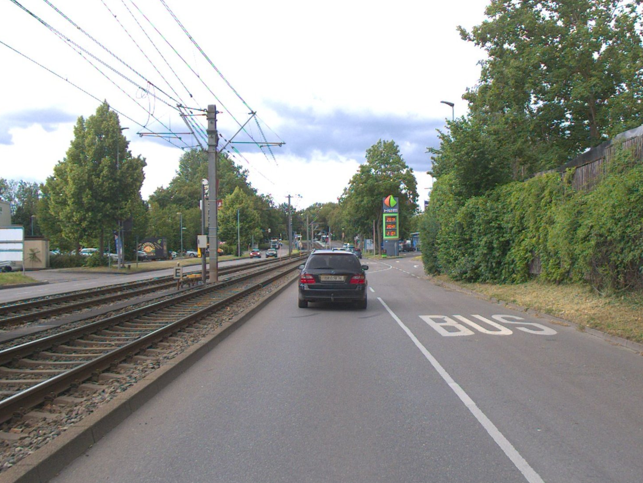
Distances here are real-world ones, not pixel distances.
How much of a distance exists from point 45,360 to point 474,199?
19.0m

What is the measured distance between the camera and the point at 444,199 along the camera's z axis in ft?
107

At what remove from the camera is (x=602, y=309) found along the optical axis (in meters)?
14.1

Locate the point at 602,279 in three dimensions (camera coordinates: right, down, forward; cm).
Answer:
(632, 81, 1577)

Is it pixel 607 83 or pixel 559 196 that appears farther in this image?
pixel 607 83

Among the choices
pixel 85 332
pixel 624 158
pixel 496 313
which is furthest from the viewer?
pixel 496 313

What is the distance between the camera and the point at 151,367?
8.77m

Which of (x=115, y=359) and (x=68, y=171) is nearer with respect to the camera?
(x=115, y=359)

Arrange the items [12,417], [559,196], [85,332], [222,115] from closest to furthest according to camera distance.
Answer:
[12,417] < [85,332] < [559,196] < [222,115]

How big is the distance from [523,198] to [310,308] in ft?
28.9

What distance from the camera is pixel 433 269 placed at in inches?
1428

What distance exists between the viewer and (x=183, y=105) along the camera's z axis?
31359 millimetres

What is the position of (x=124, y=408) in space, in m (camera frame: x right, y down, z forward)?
(-1.75, 1.42, 6.42)

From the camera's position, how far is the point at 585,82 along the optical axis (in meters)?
24.5

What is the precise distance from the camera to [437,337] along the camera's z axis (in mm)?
12540

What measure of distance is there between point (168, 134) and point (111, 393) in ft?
82.3

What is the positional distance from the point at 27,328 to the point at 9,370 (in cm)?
511

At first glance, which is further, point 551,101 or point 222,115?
point 222,115

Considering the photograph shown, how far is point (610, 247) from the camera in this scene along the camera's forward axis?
14.8 metres

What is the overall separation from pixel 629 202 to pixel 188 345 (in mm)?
8709

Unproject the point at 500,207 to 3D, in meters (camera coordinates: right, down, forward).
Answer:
(6.51, -1.19, 25.61)

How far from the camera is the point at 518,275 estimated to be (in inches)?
945

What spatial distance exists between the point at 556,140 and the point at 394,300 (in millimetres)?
11681
